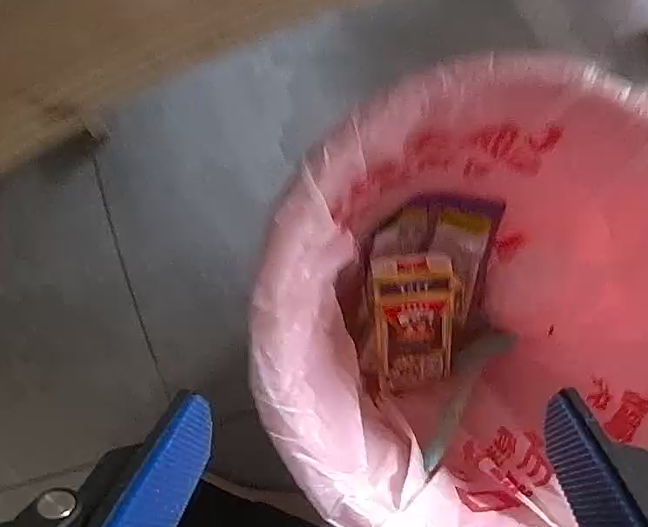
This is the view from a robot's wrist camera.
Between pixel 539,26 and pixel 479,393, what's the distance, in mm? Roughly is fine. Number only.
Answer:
394
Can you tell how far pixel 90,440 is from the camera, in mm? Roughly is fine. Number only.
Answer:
496
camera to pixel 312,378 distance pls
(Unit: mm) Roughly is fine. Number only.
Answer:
267
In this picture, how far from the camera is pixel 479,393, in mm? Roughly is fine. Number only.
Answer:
386
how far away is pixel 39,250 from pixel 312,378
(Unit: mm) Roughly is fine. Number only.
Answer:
391
